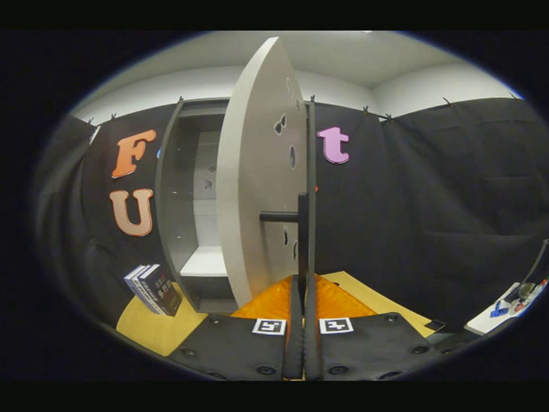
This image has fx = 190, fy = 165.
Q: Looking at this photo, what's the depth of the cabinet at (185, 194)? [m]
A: about 0.640 m
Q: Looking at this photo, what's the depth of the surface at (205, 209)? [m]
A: about 0.739 m
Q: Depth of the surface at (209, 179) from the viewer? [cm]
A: about 74.0 cm
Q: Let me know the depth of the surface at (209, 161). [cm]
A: about 73.6 cm
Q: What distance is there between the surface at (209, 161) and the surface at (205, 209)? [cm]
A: about 23.0 cm
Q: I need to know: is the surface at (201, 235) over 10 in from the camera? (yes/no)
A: yes
